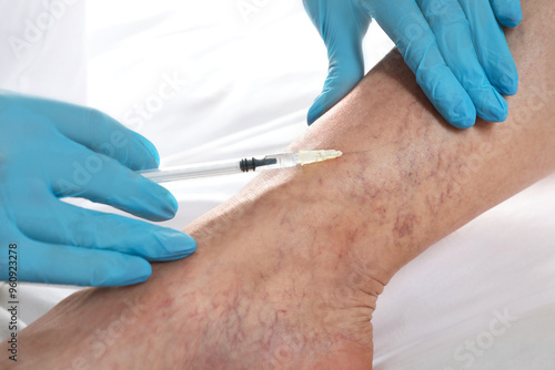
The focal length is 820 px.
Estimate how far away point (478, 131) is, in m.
0.432
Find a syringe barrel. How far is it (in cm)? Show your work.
Location: (193, 171)
Edges: (140, 174), (239, 166)
Span in pixels = √((239 − 140)² + (174 − 166)²) = 99 px
Real span ≈ 4.8 cm
Depth = focal length × real span ÷ span in pixels = 820 × 4.8 ÷ 99 = 39.8 cm
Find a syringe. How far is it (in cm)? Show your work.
Location: (240, 166)
Edges: (142, 175), (342, 153)
Span in pixels = √((342 − 142)² + (175 − 153)²) = 201 px
Real span ≈ 9.9 cm
Depth = focal length × real span ÷ span in pixels = 820 × 9.9 ÷ 201 = 40.4 cm
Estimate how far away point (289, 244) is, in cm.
41.5
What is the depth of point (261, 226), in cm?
41.7
